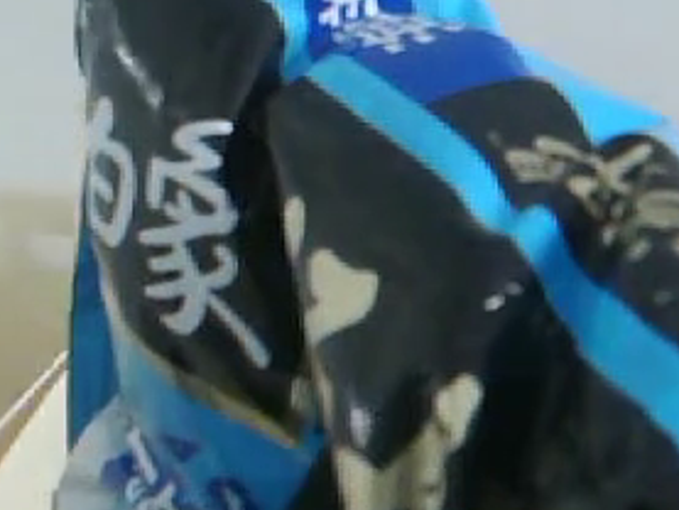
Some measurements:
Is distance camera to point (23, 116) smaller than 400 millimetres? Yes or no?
No.

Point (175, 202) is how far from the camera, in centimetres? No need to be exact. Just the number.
12

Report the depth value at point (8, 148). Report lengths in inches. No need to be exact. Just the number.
26

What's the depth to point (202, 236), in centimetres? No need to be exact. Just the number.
12

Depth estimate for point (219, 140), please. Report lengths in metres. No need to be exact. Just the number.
0.11

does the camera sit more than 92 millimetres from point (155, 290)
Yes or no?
Yes.

